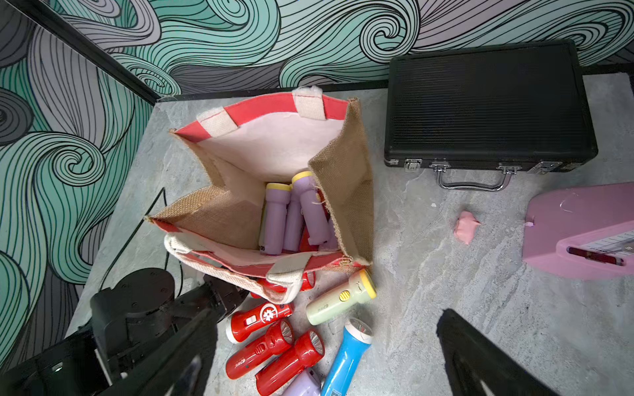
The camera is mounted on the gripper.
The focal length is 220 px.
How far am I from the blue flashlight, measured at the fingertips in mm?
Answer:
approx 292 mm
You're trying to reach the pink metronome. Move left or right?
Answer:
Should be right.
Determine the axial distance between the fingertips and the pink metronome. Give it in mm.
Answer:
About 167 mm, forward only.
